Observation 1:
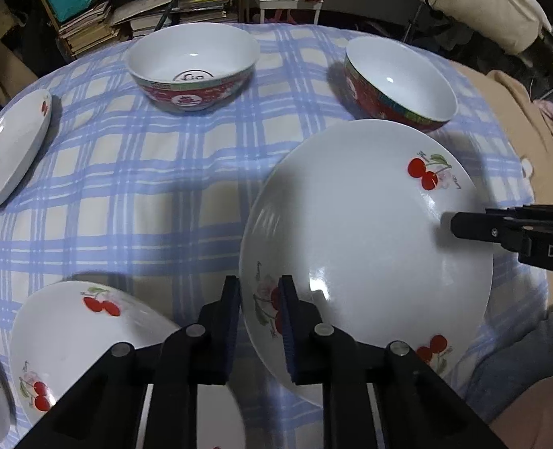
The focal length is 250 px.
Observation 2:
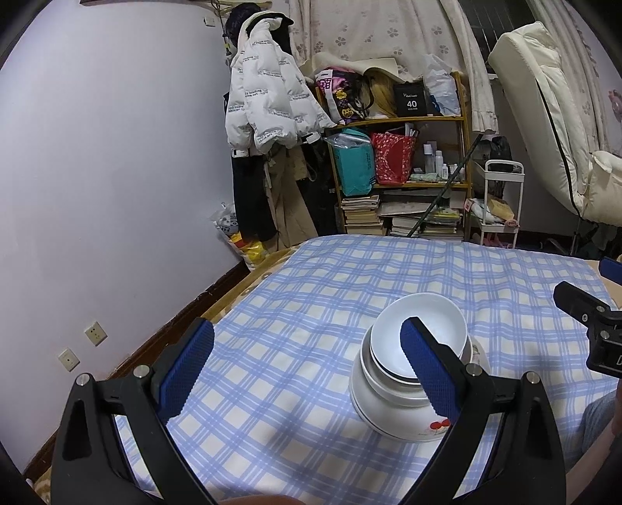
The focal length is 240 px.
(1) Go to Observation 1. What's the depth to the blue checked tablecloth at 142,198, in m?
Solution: 0.156m
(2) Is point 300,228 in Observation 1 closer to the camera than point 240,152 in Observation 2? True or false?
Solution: true
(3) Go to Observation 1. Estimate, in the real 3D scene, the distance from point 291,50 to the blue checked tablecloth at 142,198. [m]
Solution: 0.215m
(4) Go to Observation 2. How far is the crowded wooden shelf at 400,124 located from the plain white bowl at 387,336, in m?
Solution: 1.041m
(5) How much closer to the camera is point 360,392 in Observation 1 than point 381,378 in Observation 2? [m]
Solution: 0.169m
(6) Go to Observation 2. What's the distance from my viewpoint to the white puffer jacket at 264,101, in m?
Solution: 0.766m
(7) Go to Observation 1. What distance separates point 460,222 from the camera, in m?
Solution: 0.143m
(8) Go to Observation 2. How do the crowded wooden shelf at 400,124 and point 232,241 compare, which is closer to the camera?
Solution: the crowded wooden shelf at 400,124
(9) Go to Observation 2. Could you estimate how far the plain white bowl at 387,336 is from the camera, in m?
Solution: 0.259m
